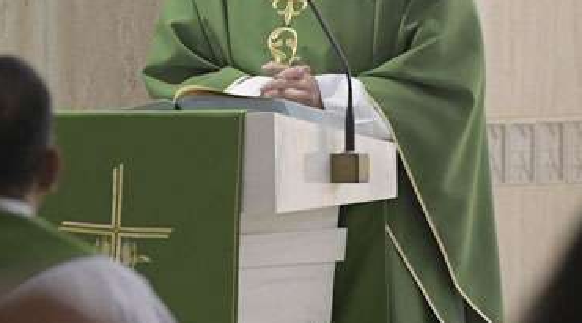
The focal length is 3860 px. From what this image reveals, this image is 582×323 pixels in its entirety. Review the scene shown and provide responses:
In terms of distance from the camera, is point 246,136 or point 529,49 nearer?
point 246,136

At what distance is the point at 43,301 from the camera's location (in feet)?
10.3

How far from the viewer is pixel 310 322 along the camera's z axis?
956 cm

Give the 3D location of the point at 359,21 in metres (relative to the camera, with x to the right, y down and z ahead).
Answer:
(0.20, -0.40, 11.11)

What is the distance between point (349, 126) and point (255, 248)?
40 cm

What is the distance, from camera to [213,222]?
8.43m

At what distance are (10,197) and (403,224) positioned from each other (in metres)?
4.88

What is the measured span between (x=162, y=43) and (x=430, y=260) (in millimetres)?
1192

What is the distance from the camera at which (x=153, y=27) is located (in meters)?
14.3

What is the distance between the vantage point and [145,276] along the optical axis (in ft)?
28.2

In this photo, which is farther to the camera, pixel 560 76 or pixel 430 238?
pixel 560 76

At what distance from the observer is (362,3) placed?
1111 centimetres

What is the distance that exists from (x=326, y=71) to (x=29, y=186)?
5530 millimetres

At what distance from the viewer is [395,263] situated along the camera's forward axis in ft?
34.1

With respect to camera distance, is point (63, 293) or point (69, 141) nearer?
point (63, 293)

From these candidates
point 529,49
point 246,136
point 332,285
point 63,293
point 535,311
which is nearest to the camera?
point 535,311

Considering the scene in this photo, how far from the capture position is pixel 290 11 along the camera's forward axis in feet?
36.6

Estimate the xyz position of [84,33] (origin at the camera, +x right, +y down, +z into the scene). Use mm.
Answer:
(-782, -482, 14568)

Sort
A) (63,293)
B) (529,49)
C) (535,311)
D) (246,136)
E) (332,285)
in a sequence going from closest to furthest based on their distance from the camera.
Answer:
(535,311) → (63,293) → (246,136) → (332,285) → (529,49)

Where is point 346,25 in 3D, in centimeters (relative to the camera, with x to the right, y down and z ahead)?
(16, -39, 1111)

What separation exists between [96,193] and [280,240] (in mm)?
752

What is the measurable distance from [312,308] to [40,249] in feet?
13.5

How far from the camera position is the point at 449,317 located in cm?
1059
